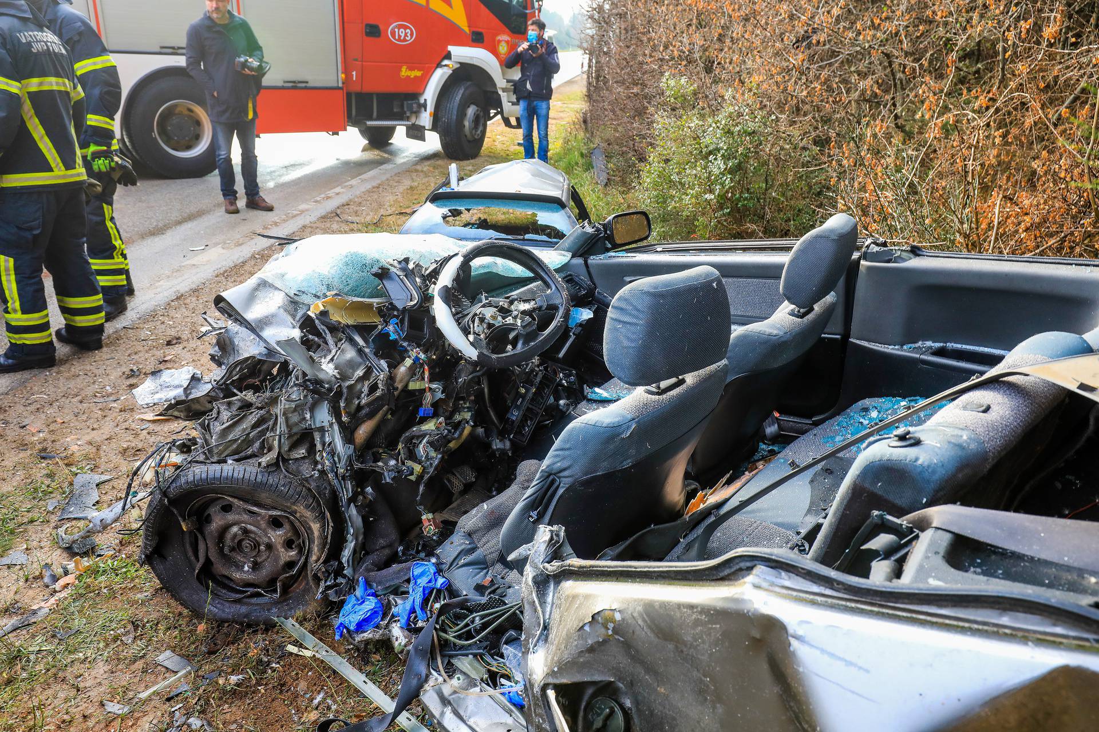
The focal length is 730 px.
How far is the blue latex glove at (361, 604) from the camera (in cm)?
262.5
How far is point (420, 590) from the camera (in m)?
2.576
